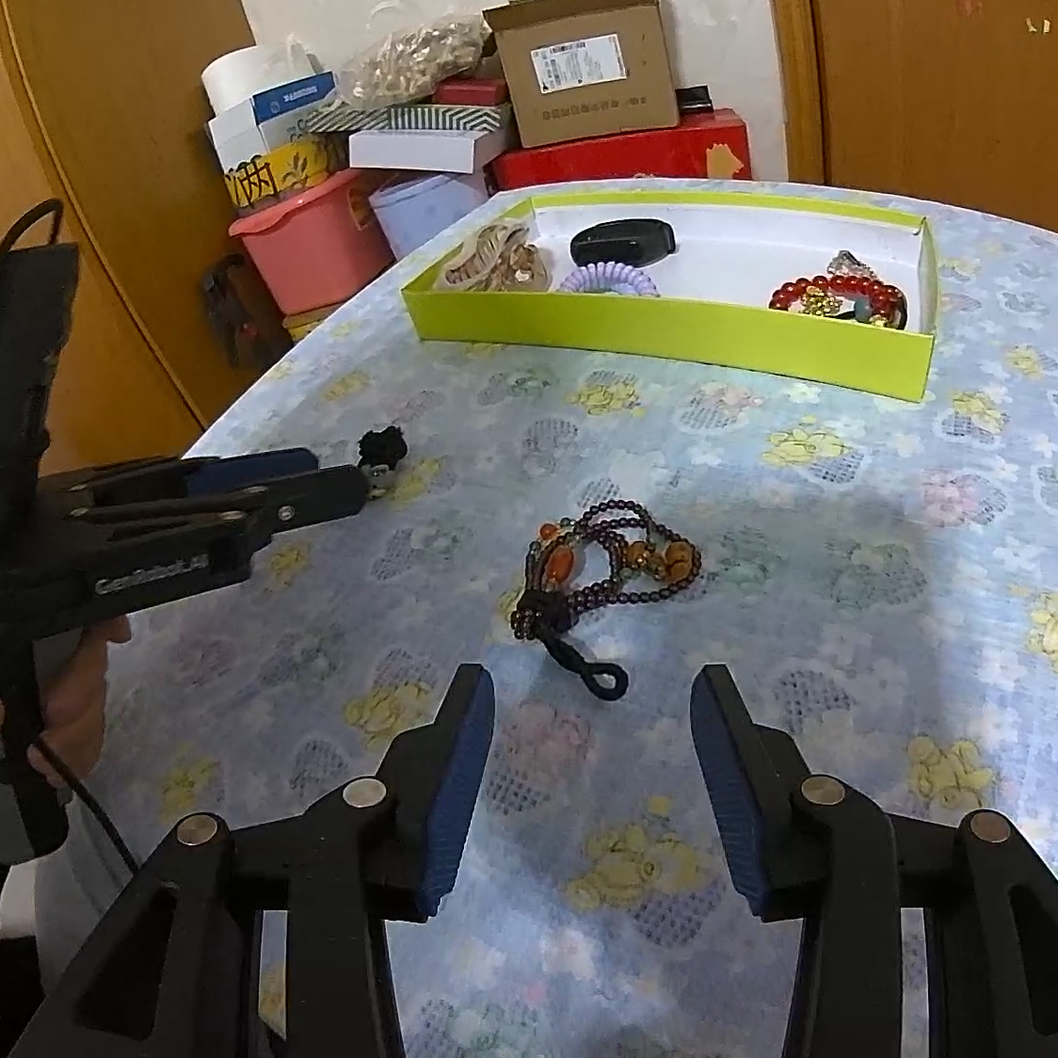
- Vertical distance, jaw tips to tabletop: 3 cm
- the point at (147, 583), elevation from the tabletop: 8 cm
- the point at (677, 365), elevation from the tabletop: 0 cm
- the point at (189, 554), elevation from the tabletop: 7 cm
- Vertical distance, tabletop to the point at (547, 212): 2 cm
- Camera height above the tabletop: 15 cm
